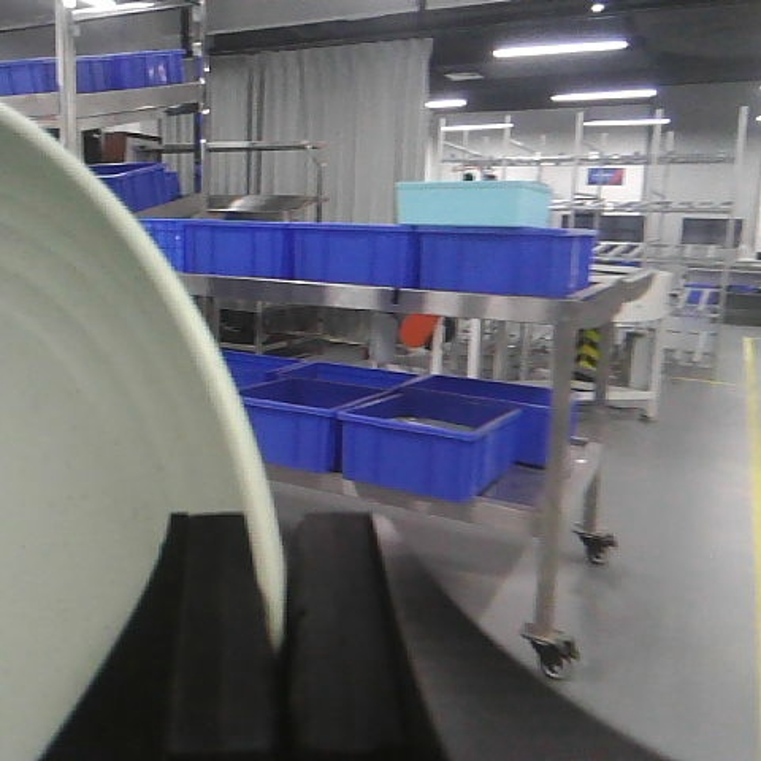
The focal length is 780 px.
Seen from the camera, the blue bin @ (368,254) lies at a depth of 1.7 m.
